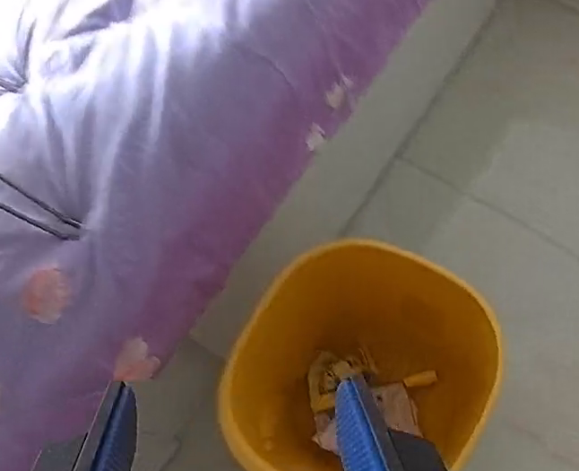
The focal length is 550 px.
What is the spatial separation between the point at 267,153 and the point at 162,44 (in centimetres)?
13.7

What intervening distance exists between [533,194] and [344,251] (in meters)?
0.524

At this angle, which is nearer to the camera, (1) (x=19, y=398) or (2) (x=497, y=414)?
(1) (x=19, y=398)

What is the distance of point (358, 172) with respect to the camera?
82.8cm

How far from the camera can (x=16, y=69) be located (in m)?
0.575

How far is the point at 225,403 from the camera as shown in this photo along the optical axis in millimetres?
436

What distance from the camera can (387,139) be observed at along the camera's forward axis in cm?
85.7

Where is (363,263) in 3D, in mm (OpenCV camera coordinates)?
(67, 25, 496)

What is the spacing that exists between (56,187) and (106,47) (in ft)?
0.509

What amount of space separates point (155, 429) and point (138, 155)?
0.491 meters

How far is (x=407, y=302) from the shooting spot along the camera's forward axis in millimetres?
538

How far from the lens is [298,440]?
1.932 ft

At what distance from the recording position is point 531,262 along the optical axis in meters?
0.807

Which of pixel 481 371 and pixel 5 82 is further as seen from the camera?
pixel 5 82

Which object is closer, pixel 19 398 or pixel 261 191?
pixel 19 398

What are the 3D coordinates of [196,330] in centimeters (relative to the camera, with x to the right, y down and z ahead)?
(-12.4, 12.7, 72.6)

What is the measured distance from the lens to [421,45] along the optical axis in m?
0.794

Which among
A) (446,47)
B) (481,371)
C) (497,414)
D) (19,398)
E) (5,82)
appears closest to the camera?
(19,398)

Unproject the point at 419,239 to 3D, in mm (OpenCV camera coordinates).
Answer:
(208, 5, 863)

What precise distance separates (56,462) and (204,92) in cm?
38.8

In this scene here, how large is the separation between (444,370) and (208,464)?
1.312 ft

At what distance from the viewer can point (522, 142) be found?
89.3cm

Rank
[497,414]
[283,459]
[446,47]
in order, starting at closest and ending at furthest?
[283,459] < [497,414] < [446,47]
